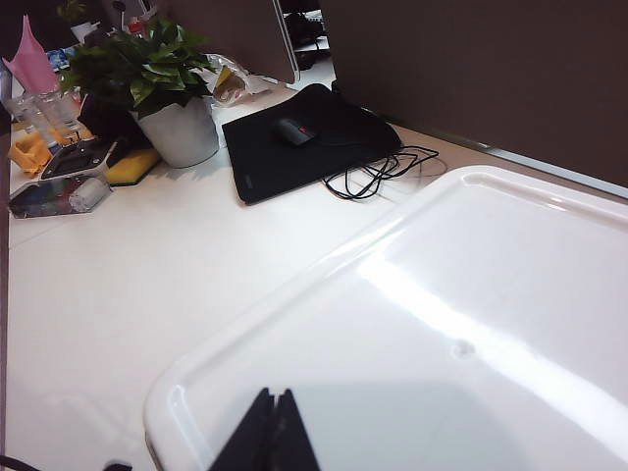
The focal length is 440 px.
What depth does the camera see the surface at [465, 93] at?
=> 63.4 cm.
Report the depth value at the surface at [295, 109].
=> 93.1 cm.
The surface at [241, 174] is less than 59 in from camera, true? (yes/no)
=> Yes.
